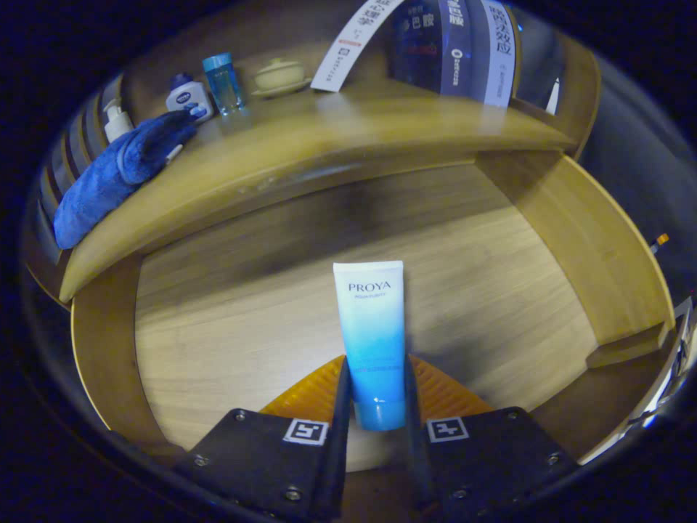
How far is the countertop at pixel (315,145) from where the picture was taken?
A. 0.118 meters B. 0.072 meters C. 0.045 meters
A

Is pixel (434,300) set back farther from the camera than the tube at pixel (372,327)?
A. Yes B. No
A

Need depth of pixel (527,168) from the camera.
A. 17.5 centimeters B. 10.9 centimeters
A

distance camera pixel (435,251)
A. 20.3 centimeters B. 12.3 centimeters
A

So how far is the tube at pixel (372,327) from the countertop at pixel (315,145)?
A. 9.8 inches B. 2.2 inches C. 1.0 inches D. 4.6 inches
D

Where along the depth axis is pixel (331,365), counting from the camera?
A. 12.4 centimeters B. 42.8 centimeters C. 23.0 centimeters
A

